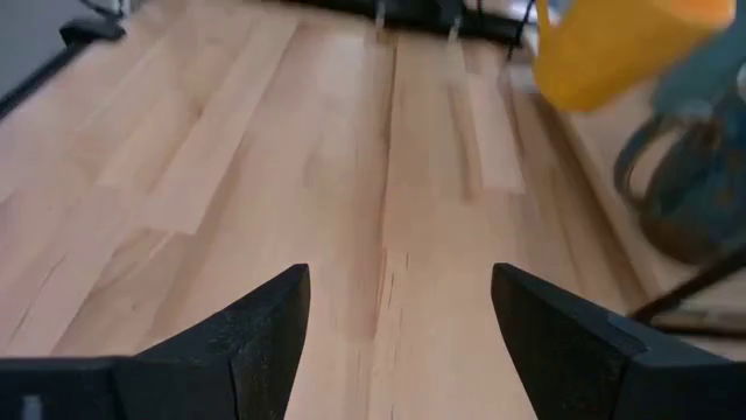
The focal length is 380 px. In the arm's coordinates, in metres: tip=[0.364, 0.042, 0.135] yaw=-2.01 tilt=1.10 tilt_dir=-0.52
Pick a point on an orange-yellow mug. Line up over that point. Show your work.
Orange-yellow mug: pixel (618, 40)
Where the gripper would land: (350, 414)
Error right in the image ~ 0.158 m
Error up in the image ~ 0.197 m
Image right, in the arm's axes = (cos(yaw), sin(yaw)) = (cos(-2.01), sin(-2.01)) = (-0.425, -0.905)
Image up, in the arm's axes = (-sin(yaw), cos(yaw)) = (0.905, -0.425)
Move = error right * image right + error up * image up = 0.158 * (-0.425, -0.905) + 0.197 * (0.905, -0.425) = (0.111, -0.227) m
New position = tip + move = (0.364, 0.042) + (0.111, -0.227) = (0.475, -0.185) m
Length of the move = sqrt(0.111**2 + (-0.227)**2) = 0.253 m
Lined up before moving (within 0.02 m)? 0.253 >= 0.02, so no
